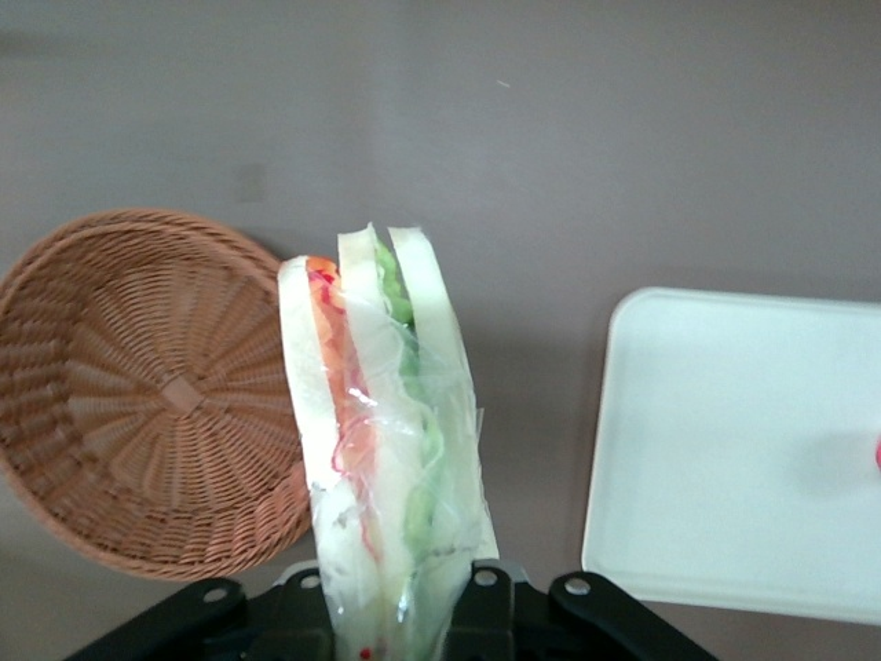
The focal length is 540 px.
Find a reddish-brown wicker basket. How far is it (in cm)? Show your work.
Location: (138, 398)
Endpoints: (121, 211), (166, 579)
Size in the image = sqrt((166 - 121)^2 + (579 - 211)^2) = 371 px
Actual size: about 28.7 cm
Depth = focal length * actual size / size in the image = 540 * 28.7 / 371 = 41.8 cm
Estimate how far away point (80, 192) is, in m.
0.438
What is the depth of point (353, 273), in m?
0.159
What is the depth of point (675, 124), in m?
0.406
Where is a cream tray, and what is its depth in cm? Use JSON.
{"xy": [744, 442], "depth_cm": 43.8}
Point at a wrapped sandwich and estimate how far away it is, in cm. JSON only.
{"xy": [383, 442], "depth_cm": 12.9}
